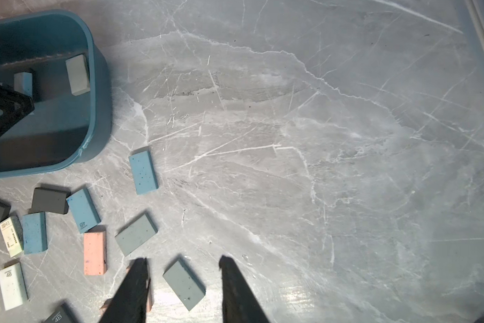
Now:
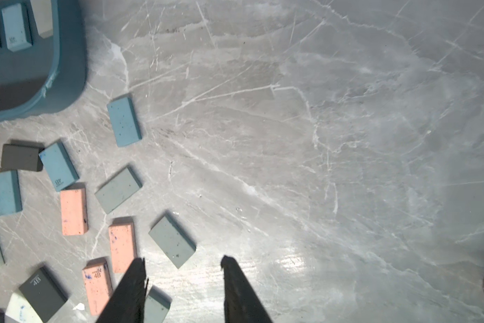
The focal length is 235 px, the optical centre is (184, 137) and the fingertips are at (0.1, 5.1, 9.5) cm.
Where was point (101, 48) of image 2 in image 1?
[125, 105]
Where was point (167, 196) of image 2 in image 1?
[180, 241]
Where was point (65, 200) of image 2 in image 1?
[88, 242]
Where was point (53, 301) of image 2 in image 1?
out of view
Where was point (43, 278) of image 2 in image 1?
[64, 315]
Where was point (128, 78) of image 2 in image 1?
[147, 132]
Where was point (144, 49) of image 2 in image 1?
[163, 108]
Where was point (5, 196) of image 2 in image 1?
[34, 236]
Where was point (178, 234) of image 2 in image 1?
[189, 278]
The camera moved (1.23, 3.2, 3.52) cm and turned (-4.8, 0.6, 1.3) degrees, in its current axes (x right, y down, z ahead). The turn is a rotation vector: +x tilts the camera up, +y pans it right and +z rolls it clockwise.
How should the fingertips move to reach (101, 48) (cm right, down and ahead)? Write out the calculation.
In image 1: (125, 105)
Lens distortion: small, but non-square pixels can throw off triangulation
Estimated depth ≈ 26.3 cm
Right of the camera ≈ -9.3 cm
Down from the camera ≈ -9.3 cm
From the fingertips = (right, down, depth) - fingertips = (-9.3, -9.3, 26.3) - (0.1, 5.1, 9.5) = (-9.4, -14.4, 16.8) cm
Would the fingertips close on that exact spot? no
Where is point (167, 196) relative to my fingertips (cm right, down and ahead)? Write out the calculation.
In image 1: (180, 241)
Lens distortion: small, but non-square pixels can throw off triangulation
Estimated depth ≈ 24.7 cm
Right of the camera ≈ -1.8 cm
Down from the camera ≈ 5.8 cm
From the fingertips = (right, down, depth) - fingertips = (-1.8, 5.8, 24.7) - (0.1, 5.1, 9.5) = (-1.9, 0.7, 15.2) cm
Would the fingertips close on that exact spot? no
